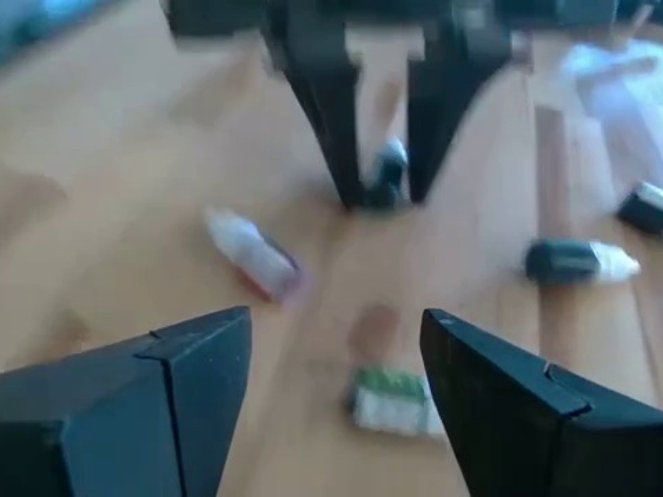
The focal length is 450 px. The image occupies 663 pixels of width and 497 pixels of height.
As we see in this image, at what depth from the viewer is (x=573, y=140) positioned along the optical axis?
29.7 cm

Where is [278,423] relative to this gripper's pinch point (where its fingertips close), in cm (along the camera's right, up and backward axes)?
(-2.0, -3.9, -3.8)

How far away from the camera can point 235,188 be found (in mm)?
215

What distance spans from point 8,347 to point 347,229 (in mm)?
142

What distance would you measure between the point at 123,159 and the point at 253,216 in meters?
0.07

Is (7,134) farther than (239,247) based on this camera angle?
Yes

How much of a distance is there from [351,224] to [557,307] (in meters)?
0.10

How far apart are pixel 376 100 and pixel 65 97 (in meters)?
0.18

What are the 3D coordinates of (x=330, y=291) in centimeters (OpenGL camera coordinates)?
(-0.1, -1.8, -18.6)

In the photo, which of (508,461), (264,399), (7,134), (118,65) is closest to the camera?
(508,461)

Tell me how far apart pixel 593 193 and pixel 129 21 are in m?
0.32

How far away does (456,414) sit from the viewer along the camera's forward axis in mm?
90

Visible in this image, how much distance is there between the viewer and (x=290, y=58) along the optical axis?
17.1 centimetres

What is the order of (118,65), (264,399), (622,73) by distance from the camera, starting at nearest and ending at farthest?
(264,399) < (118,65) < (622,73)

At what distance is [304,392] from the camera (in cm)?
15.6

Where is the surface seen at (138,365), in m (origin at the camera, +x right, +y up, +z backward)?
(-0.027, -0.016, -0.060)

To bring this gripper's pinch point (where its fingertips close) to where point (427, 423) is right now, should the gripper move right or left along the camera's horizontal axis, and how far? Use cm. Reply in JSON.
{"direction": "right", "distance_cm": 2.7}

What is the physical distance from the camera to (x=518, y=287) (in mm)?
206

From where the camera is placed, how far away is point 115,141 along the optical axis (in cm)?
22.3

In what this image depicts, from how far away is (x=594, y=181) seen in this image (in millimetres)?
271

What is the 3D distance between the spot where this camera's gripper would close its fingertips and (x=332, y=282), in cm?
8.0

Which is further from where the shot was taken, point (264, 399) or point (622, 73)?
point (622, 73)

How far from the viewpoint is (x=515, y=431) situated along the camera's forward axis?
7.0cm

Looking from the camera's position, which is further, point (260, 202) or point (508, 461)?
point (260, 202)

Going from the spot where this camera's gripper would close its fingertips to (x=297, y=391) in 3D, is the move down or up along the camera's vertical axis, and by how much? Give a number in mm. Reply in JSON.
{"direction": "down", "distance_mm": 31}

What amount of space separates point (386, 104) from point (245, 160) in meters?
0.11

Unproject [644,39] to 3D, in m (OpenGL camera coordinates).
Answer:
(0.289, 0.195, -0.435)
